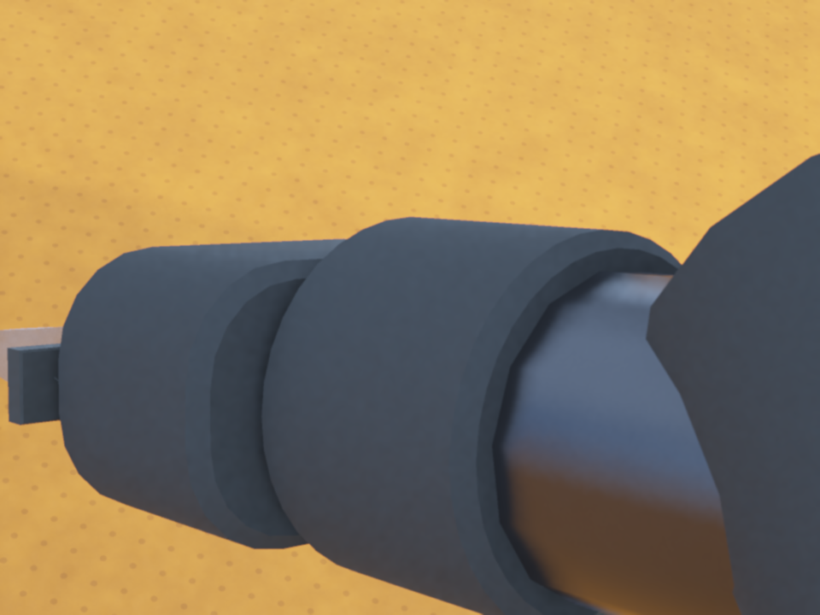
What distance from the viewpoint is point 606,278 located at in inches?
10.22

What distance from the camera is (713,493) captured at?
0.713ft

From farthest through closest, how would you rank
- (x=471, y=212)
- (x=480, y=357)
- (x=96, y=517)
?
1. (x=471, y=212)
2. (x=96, y=517)
3. (x=480, y=357)

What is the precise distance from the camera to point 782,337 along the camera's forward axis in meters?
0.206

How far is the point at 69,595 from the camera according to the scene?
1.387 metres

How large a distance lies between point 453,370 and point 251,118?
1638 mm

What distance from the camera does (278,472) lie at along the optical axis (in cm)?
28.6

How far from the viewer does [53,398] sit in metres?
0.320

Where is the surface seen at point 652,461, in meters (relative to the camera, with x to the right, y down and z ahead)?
(0.035, 0.022, 0.226)

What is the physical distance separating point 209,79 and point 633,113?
0.537 meters

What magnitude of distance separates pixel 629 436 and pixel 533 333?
30mm

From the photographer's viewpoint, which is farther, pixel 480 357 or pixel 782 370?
pixel 480 357

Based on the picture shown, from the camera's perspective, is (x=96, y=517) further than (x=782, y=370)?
Yes

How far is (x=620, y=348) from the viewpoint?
0.239 meters

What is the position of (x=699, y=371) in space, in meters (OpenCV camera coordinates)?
(0.040, 0.009, 0.219)

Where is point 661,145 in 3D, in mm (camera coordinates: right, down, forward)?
(315, -203, 1968)

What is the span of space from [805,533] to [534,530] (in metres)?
0.058

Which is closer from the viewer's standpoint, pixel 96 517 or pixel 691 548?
pixel 691 548

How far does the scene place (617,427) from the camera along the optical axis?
232 mm

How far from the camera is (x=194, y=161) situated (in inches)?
70.52

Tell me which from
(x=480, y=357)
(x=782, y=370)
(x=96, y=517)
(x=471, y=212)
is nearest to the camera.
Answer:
(x=782, y=370)

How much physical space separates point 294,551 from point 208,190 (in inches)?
19.06

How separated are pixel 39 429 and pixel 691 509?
134.3 cm
